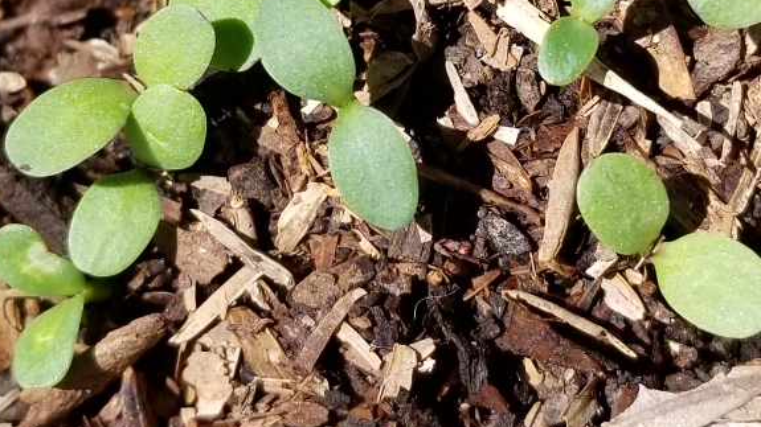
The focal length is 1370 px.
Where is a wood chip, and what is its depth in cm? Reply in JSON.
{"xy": [245, 250], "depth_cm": 15.2}
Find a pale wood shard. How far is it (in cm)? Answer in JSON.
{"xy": [560, 198], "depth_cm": 14.6}
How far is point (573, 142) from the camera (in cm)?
14.8
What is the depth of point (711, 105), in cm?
15.1
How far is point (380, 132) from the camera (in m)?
0.136
